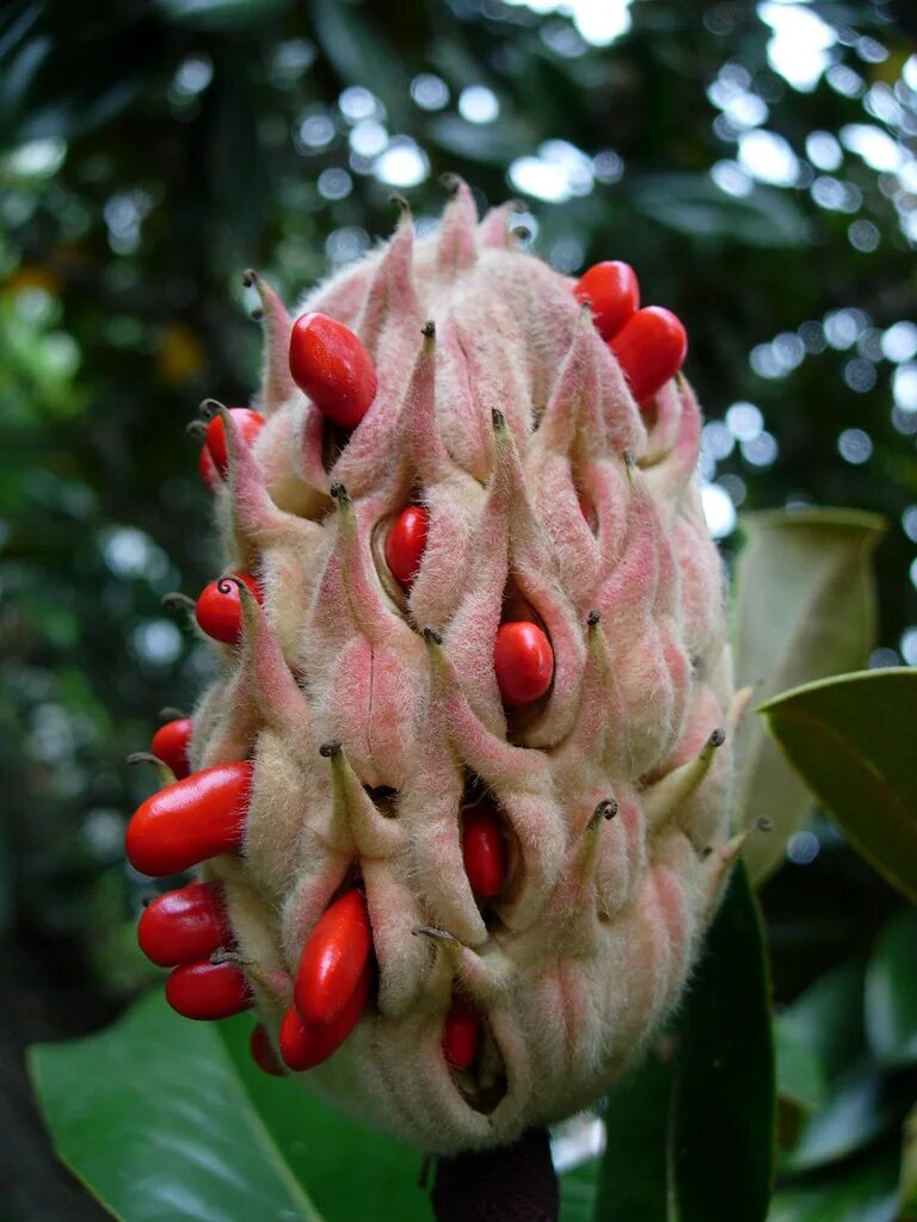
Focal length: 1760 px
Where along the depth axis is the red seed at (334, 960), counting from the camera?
Approximately 152 mm.
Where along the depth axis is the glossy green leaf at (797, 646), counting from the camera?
Approximately 235 mm.
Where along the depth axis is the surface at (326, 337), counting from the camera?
Approximately 165 mm.
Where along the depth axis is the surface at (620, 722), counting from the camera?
Approximately 162 mm.
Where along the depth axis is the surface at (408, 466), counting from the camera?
Approximately 166 mm.
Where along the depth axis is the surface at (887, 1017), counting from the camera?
Approximately 264 mm.
